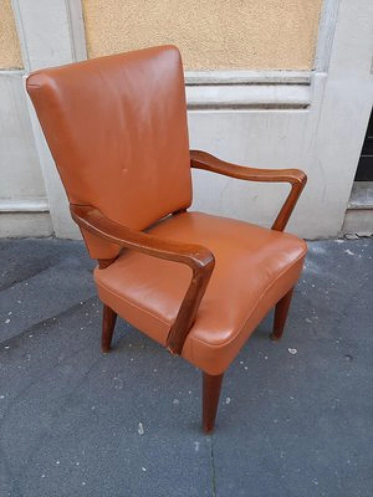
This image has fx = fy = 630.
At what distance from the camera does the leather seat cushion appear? 167 cm
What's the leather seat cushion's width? 55 cm
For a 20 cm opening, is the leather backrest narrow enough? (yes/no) no
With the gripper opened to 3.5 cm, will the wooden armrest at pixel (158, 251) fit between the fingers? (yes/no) no
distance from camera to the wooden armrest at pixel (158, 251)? 155 cm
